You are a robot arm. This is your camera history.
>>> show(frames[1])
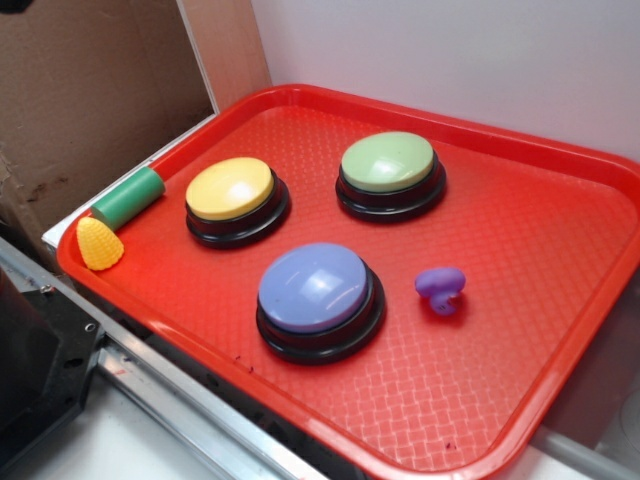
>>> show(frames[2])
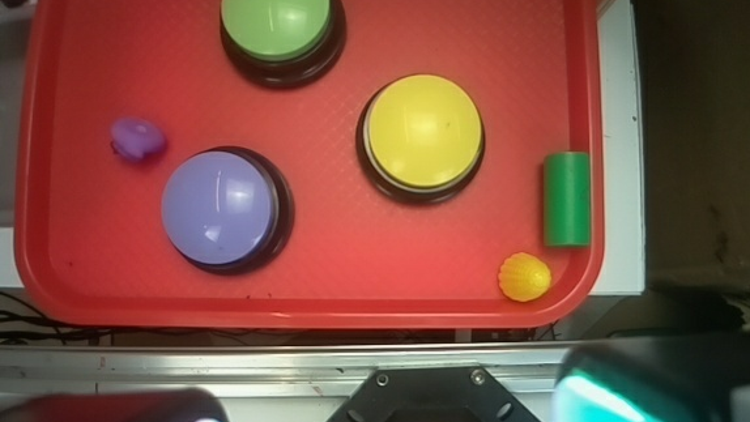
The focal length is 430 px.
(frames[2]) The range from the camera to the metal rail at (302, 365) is 12 inches.
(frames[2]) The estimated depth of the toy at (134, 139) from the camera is 11 inches.
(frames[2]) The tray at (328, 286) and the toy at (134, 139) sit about 6 inches from each other.
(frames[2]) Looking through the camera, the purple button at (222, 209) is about 11 inches away.
